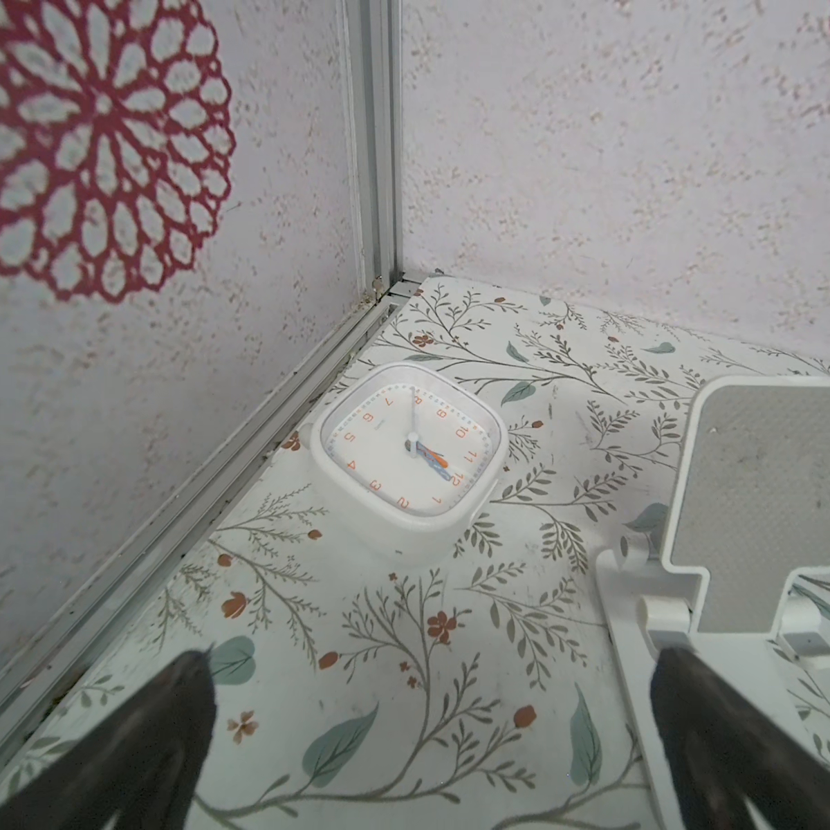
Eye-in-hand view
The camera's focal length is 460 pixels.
Would the tool's pointing direction hit within 2 centimeters of the white clock at pixel (409, 459)? Return a boolean.
false
How far ahead of the fingertips, along the gripper's axis, is the white stand at pixel (773, 494)? A rough figure will do.
6 centimeters
Which side of the fingers is the white stand at pixel (773, 494) on, and how far over? A rough figure will do.
11 centimeters right
Along the gripper's pointing direction, how far is the fingertip plane from the white clock at pixel (409, 459)? A rough figure will do.
14 centimeters
